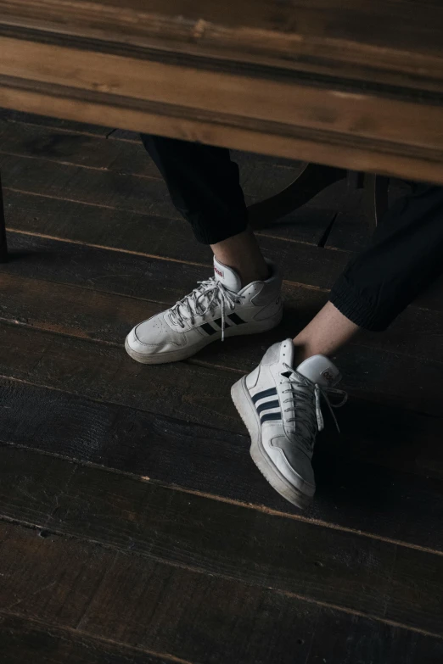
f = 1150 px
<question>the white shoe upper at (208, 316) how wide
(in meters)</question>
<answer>about 0.101 m</answer>
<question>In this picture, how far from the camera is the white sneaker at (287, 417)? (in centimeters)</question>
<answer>about 186.7 cm</answer>
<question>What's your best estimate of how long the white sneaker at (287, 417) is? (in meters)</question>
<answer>about 0.262 m</answer>
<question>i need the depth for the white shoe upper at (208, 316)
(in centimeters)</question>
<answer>about 208.4 cm</answer>
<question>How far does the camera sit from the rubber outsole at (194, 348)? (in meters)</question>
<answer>about 2.089 m</answer>
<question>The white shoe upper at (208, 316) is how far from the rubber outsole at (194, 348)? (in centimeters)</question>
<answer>about 6.2 cm</answer>
